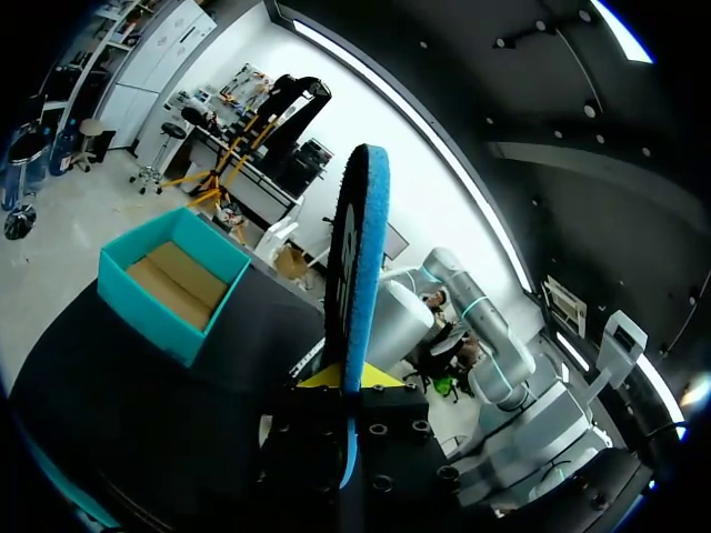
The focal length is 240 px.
the spot at pixel column 294, row 157 distance from lens: 2.4 m
estimated depth of the spot at pixel column 204, row 99: 2.0 m
estimated depth of the spot at pixel column 262, row 205: 3.0 m
the spot at pixel column 527, row 176 depth: 2.6 m
distance from camera to the spot at pixel column 256, row 122: 2.0 m
depth order the spot at pixel column 240, row 148 vs the spot at pixel column 464, row 409 - farther: the spot at pixel column 464, row 409
